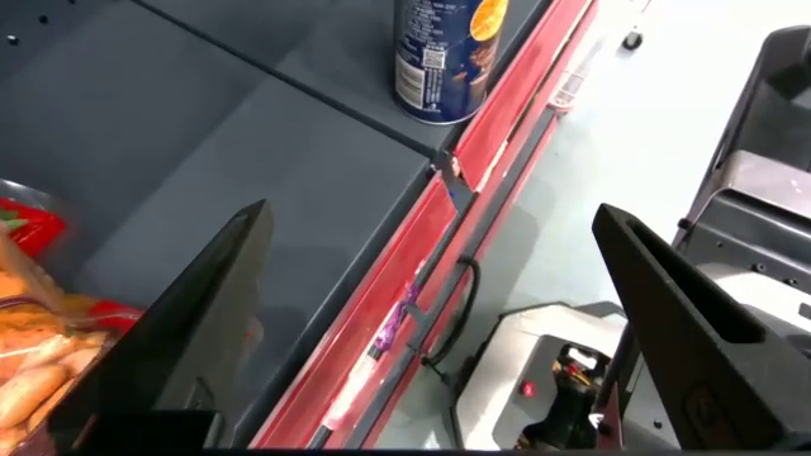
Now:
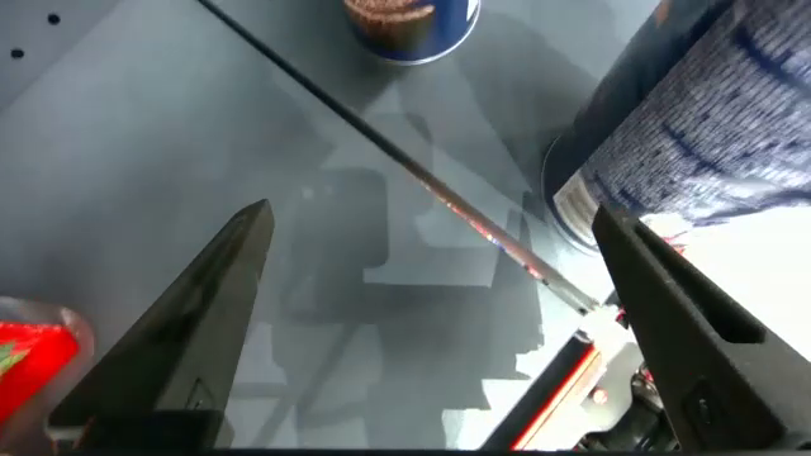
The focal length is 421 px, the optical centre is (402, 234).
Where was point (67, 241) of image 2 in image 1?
[53, 161]
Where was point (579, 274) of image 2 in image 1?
[423, 136]
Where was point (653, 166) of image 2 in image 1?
[413, 11]
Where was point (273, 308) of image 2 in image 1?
[220, 181]
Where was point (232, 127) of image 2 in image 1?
[183, 81]
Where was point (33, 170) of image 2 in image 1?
[22, 119]
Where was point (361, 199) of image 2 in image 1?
[279, 112]
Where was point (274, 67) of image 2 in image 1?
[211, 46]
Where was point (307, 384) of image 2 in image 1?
hidden
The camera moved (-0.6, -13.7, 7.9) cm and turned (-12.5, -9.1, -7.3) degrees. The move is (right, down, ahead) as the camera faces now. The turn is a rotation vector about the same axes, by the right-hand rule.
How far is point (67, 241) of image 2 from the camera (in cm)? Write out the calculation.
Match in image 1: (53, 161)
Lens distortion: small
With the camera's turn undone = (53, 161) rotated by (12.5, 9.1, 7.3) degrees = (151, 36)
Shift in y = 36 − 241 = -205 px
Pixels from centre = 36 − 234 = -198 px
Depth = (focal length × move down − pixels from centre × move ahead) ÷ shift = (421 × (-13.7) − (-198) × 7.9) ÷ (-205) = (-5767.7 − (-1564.2)) ÷ (-205) = -4203.5 ÷ (-205) = 20.5 cm
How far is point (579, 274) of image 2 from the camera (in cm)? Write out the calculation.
Match in image 1: (423, 136)
Lens distortion: small
With the camera's turn undone = (423, 136) rotated by (12.5, 9.1, 7.3) degrees = (516, 37)
Shift in y = 37 − 274 = -237 px
Pixels from centre = 37 − 234 = -197 px
Depth = (focal length × move down − pixels from centre × move ahead) ÷ shift = (421 × (-13.7) − (-197) × 7.9) ÷ (-237) = (-5767.7 − (-1556.3)) ÷ (-237) = -4211.4 ÷ (-237) = 17.8 cm
